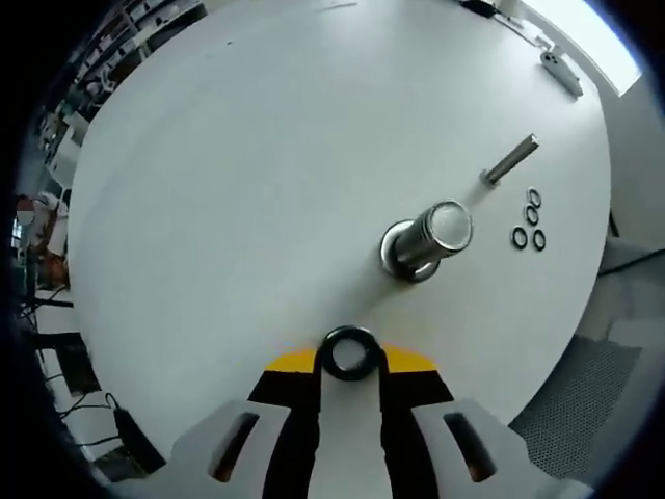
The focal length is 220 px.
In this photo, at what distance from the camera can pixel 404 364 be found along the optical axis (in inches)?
3.34

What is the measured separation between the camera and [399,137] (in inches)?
5.81

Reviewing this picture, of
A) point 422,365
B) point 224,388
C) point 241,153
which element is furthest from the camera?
point 241,153

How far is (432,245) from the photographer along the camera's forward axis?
0.072 metres

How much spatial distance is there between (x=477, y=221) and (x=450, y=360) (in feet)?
0.321

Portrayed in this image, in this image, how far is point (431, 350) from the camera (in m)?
0.125

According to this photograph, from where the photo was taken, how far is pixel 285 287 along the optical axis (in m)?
0.132

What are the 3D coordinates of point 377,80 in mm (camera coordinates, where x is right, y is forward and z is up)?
(29, 159, 163)

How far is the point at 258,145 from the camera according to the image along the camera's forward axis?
0.149m

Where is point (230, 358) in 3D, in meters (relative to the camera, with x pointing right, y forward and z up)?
(-0.081, 0.125, -0.073)

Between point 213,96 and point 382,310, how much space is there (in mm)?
273

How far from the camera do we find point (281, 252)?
0.136 meters

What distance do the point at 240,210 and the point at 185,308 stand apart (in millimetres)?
87

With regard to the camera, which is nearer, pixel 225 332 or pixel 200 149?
pixel 225 332

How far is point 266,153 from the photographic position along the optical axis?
0.147 m

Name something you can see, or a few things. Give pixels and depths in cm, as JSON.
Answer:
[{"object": "table", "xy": [260, 187], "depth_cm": 14.3}, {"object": "large stud", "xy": [427, 238], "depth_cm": 7.2}, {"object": "washer", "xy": [349, 353], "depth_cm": 12.5}, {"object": "thin bolt", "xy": [509, 161], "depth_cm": 10.8}]

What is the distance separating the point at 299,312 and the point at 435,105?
7.99 inches
